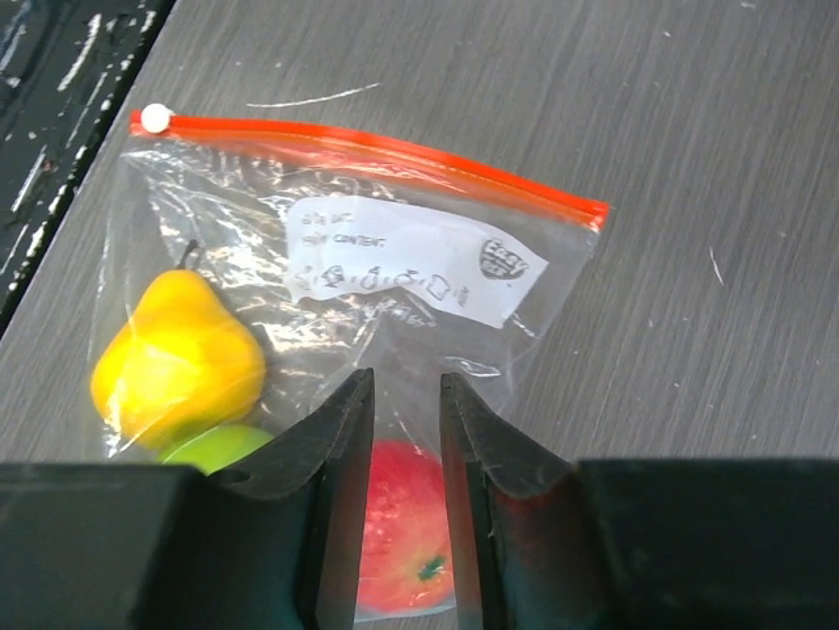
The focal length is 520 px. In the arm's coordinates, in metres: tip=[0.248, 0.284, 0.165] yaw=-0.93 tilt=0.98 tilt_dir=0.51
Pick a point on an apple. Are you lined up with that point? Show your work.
Apple: at (400, 538)
Going straight down, the gripper lands at: (360, 375)
Offset right in the image ≈ 0.012 m
Offset up in the image ≈ -0.070 m
Image right, in the arm's axes = (cos(yaw), sin(yaw)) = (cos(-0.93), sin(-0.93)) = (0.598, -0.802)
Image up, in the arm's axes = (-sin(yaw), cos(yaw)) = (0.802, 0.598)
Move = offset right × image right + offset up × image up = 0.012 × (0.598, -0.802) + (-0.070) × (0.802, 0.598) = (-0.049, -0.051) m
New position = tip + move = (0.248, 0.284) + (-0.049, -0.051) = (0.199, 0.233) m
Distance to move = √((-0.049)² + (-0.051)²) = 0.071 m
Lined up (within 0.02 m)? 0.071 ≥ 0.02, so no
